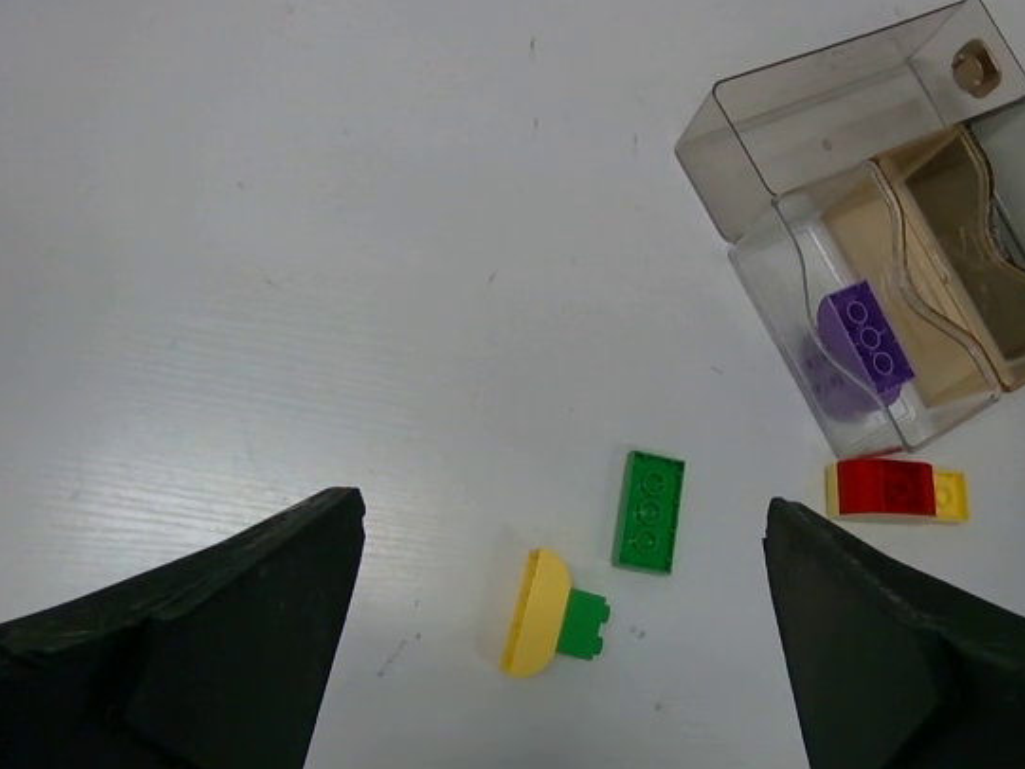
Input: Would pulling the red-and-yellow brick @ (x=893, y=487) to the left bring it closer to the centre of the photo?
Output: Yes.
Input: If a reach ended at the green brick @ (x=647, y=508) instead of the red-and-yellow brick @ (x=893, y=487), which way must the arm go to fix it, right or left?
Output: Right.
